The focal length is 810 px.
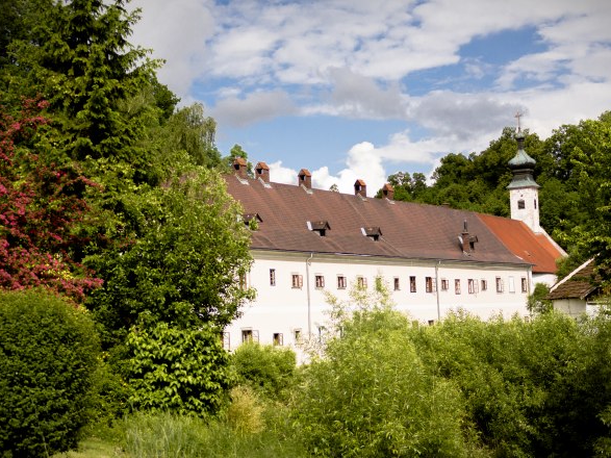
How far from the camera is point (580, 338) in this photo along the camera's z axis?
2103 cm

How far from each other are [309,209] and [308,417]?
90.7ft

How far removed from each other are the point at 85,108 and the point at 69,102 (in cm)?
47

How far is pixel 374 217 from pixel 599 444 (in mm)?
30667

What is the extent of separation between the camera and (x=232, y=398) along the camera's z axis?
19864mm

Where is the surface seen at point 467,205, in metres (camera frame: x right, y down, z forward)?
(15.64, -2.25, 77.32)

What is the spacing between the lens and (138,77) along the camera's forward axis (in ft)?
68.4

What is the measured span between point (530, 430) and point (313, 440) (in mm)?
8392

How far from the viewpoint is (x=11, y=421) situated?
41.8 ft

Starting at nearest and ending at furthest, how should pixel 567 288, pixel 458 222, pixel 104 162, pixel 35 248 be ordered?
pixel 35 248
pixel 104 162
pixel 567 288
pixel 458 222

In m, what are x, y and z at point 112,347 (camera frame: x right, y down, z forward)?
(-4.29, 2.63, 18.08)

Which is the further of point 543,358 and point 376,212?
point 376,212

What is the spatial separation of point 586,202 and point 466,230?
2404 centimetres

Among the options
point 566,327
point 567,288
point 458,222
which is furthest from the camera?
point 458,222

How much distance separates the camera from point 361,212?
47.8 m

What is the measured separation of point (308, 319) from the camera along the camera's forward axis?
39.9 m

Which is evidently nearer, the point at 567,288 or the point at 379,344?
the point at 379,344

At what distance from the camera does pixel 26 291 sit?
13945 millimetres

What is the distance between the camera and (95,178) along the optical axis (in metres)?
18.5

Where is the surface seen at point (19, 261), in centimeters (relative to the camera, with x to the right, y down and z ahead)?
(-530, 61, 1508)

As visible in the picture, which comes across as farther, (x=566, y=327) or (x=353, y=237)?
(x=353, y=237)

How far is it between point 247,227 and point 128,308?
11.5ft

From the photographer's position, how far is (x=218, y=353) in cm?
1791
